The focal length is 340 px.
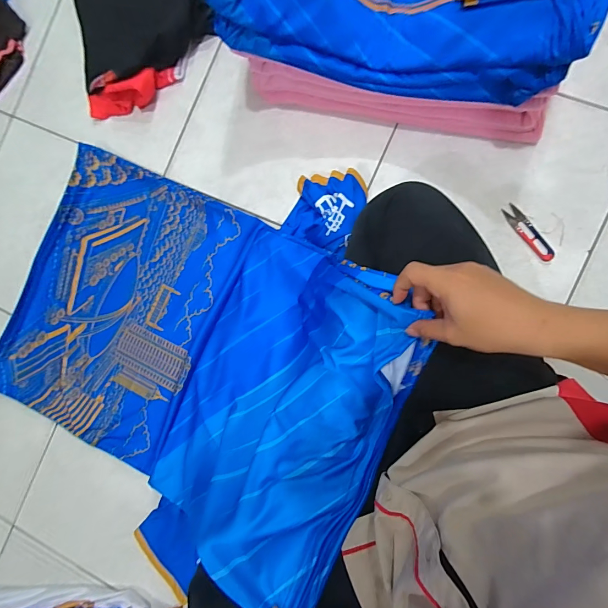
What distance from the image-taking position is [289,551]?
446 millimetres

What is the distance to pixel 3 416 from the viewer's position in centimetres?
78.1

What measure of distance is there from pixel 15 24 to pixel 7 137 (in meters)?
0.263

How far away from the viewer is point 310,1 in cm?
52.5

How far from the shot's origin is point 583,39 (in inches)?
16.85

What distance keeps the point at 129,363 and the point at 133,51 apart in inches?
25.47

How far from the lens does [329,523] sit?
1.482ft

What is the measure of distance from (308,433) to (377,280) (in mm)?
249

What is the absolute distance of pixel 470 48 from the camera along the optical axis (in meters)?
0.498

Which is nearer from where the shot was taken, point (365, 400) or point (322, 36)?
point (365, 400)

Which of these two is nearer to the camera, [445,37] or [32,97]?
[445,37]

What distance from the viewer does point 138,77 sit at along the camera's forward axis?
28.03 inches

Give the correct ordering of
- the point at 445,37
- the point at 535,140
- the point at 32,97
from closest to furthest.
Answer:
1. the point at 445,37
2. the point at 535,140
3. the point at 32,97

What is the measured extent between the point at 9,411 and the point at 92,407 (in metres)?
0.272

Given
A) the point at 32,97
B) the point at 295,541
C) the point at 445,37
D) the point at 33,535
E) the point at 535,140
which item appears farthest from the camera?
the point at 32,97

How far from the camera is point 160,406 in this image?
66.0 centimetres

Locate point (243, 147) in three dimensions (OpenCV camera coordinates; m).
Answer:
(-0.122, -0.310, 0.712)

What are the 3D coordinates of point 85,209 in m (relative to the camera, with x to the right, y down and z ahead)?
(-0.466, -0.195, 0.748)

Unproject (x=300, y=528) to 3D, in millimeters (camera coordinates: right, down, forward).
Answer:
(-5, 318, 452)

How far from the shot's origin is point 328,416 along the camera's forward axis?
0.486 m

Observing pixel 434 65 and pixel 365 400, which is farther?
pixel 434 65

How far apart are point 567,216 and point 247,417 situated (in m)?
0.663

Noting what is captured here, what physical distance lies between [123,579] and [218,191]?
81.2 centimetres
